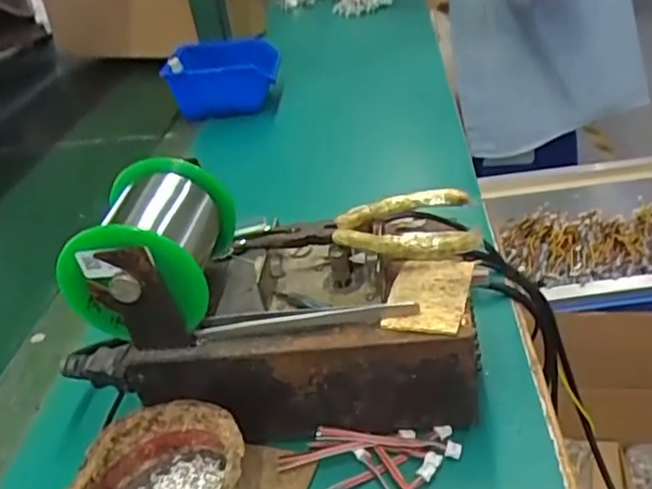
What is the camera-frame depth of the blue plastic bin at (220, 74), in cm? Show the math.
Edge pixels: (159, 75), (280, 61)
True size parallel to the image plane ~ 15.6 cm
Apparent size = sqrt((280 - 159)**2 + (75 - 61)**2) = 122 px
Focal length ~ 630 px
Depth = focal length * true size / apparent size = 630 * 15.6 / 122 = 80.6 cm
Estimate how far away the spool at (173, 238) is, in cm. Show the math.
Edge pixels: (127, 166), (127, 339)
True size parallel to the image plane ~ 9.2 cm
Apparent size = 339 - 166 = 173 px
Depth = focal length * true size / apparent size = 630 * 9.2 / 173 = 33.5 cm
